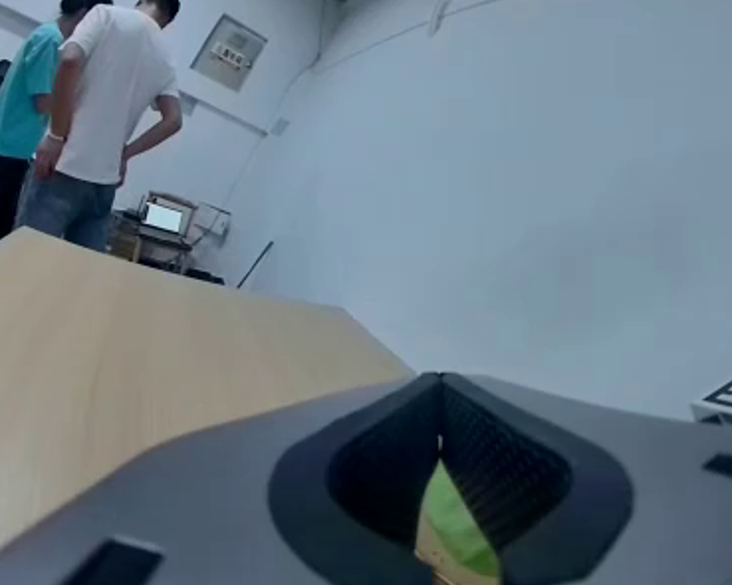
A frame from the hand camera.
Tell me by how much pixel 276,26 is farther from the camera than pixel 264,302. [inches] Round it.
43 inches
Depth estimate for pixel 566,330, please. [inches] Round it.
21 inches
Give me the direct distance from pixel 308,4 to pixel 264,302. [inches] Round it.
111 inches
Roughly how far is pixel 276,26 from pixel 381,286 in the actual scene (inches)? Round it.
103 inches
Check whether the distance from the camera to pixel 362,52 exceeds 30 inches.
Yes
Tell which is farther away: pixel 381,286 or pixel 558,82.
Pixel 381,286
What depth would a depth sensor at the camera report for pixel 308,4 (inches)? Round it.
79 inches
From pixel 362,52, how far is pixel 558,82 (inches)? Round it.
59 inches
